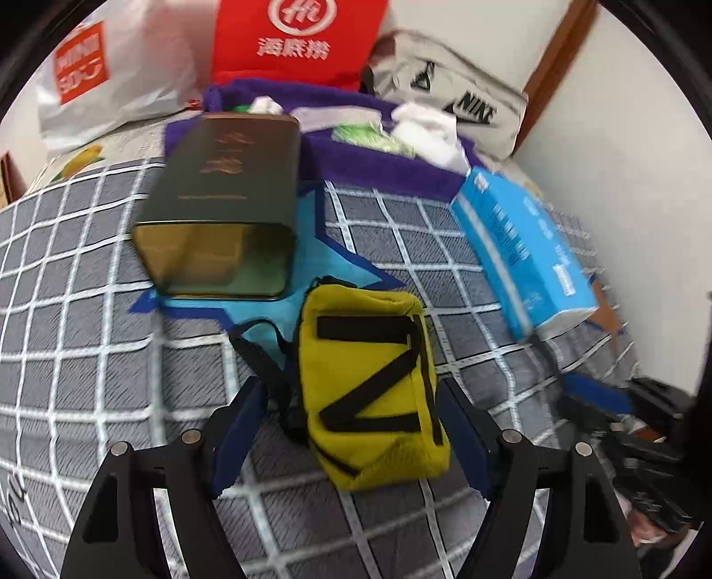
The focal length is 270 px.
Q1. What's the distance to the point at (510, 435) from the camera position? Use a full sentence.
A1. The distance from the camera to the point at (510, 435) is 2.8 inches.

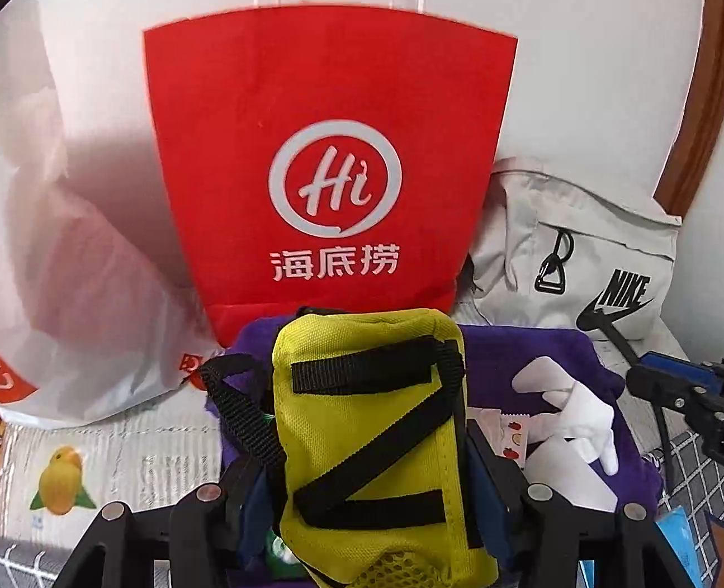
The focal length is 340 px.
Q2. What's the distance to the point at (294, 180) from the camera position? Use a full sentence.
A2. The distance from the camera to the point at (294, 180) is 8.2 inches.

